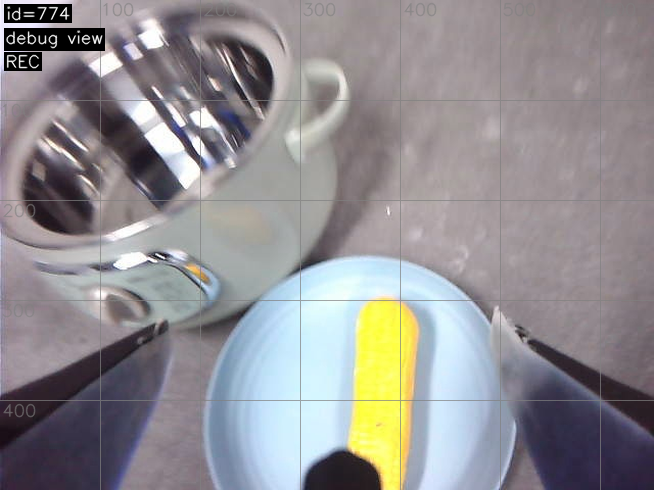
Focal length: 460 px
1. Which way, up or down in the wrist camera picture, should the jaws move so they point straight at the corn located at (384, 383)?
down
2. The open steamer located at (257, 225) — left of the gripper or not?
yes
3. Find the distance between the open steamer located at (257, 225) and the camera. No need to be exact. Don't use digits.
thirty-one centimetres
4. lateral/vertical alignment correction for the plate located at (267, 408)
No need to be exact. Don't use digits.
left by five centimetres, down by fifteen centimetres
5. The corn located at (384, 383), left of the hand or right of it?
right
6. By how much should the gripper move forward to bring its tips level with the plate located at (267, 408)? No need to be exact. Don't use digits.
fourteen centimetres
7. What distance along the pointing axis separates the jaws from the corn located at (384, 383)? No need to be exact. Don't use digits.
eleven centimetres
